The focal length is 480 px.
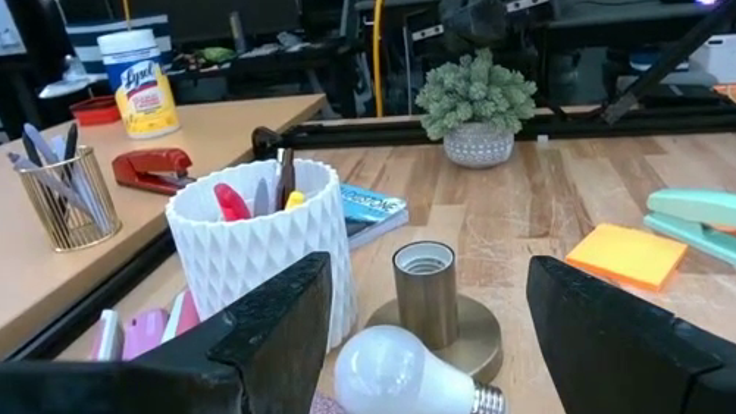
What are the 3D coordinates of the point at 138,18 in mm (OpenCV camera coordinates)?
(-1258, -1038, 2596)

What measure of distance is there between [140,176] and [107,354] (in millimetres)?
435

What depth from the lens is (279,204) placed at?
345 mm

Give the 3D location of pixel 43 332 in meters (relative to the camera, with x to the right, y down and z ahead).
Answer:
(-0.266, 0.103, 0.394)

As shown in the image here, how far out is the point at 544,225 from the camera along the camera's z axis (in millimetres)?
473

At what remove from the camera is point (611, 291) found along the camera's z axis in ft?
0.276

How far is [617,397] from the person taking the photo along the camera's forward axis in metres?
0.073

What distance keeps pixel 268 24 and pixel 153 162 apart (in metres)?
1.990

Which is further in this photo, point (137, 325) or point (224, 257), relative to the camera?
point (137, 325)

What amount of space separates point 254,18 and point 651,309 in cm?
265.0

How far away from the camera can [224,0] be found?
2.453 metres

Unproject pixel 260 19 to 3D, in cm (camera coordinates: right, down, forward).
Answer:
(-55.5, -97.1, 244.7)

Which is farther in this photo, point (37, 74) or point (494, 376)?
point (37, 74)

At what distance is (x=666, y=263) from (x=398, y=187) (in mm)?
316

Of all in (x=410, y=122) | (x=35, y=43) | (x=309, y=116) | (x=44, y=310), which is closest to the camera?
(x=44, y=310)

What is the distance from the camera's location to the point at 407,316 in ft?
1.031

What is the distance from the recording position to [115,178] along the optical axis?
0.776m

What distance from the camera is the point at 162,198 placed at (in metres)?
0.669

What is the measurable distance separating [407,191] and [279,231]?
12.70 inches

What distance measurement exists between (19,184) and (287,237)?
30.23 inches

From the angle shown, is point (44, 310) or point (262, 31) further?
point (262, 31)

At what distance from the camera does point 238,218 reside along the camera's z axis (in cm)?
30.9

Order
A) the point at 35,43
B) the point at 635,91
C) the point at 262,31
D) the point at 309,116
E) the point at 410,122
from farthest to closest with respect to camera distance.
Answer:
the point at 35,43 → the point at 262,31 → the point at 309,116 → the point at 410,122 → the point at 635,91
